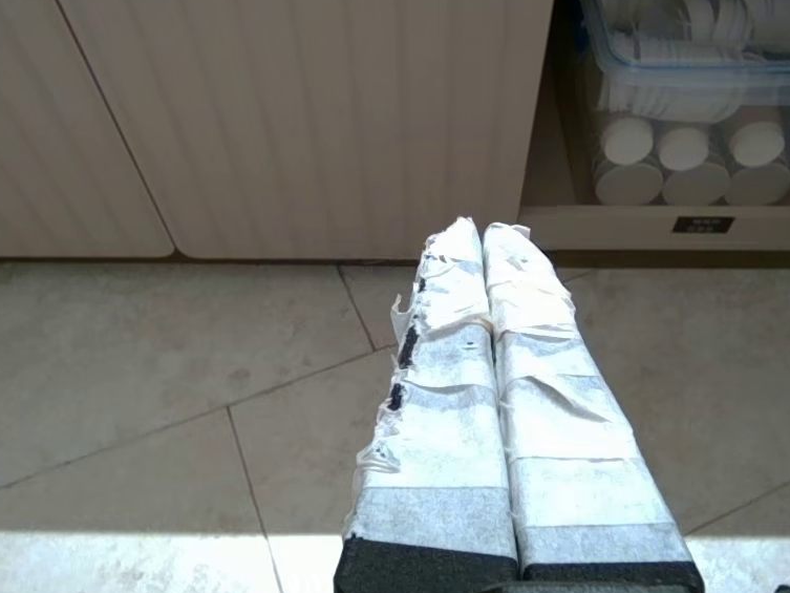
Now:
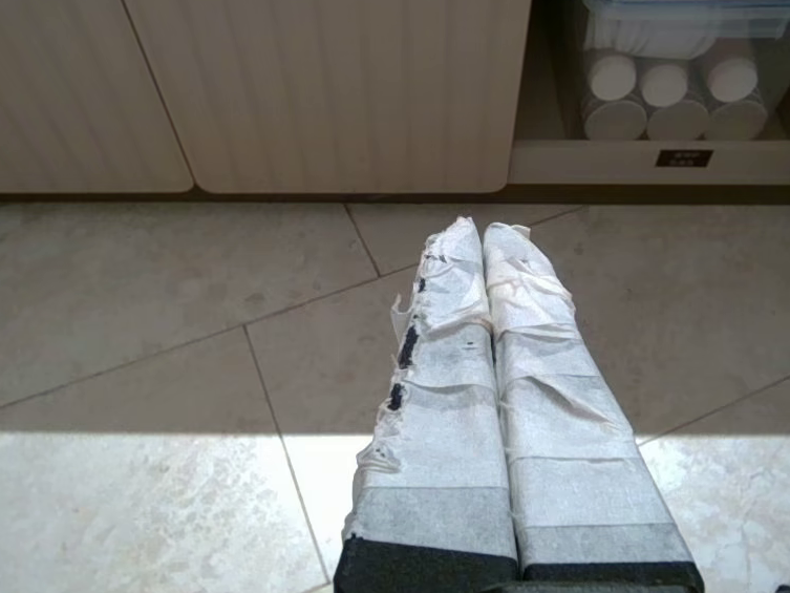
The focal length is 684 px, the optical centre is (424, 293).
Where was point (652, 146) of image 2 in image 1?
[669, 212]
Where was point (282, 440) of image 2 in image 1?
[267, 541]
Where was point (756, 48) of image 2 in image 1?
[785, 113]
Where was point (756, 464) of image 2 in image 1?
[785, 572]
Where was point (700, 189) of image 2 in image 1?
[719, 254]
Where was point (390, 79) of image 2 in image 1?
[386, 148]
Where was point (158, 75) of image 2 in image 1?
[132, 143]
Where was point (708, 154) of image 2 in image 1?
[729, 221]
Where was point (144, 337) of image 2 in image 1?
[119, 419]
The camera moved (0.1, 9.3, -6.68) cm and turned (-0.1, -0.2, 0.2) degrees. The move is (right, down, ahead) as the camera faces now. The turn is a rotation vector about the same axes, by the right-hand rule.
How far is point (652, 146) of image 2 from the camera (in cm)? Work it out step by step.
In image 1: (669, 212)
Lens distortion: small
With the camera's turn undone = (669, 212) rotated by (0.1, 0.2, -0.2) degrees = (671, 210)
Parallax in y = 210 - 146 = 64 px
Pixels from centre = 210 - 293 = -83 px
Depth = (focal length * move down - pixels from centre * move ahead) / parallax = (684 * 9.3 - (-83) * (-6.68)) / 64 = (6361.2 - 554.44) / 64 = 5806.76 / 64 = 90.7 cm
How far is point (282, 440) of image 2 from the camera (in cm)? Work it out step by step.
In image 1: (267, 541)
Lens distortion: small
With the camera's turn undone = (267, 541) rotated by (0.1, 0.2, -0.2) degrees = (270, 540)
Parallax in y = 540 - 440 = 100 px
Pixels from centre = 540 - 293 = 247 px
Depth = (focal length * move down - pixels from centre * move ahead) / parallax = (684 * 9.3 - 247 * (-6.68)) / 100 = (6361.2 - (-1649.96)) / 100 = 8011.16 / 100 = 80.1 cm
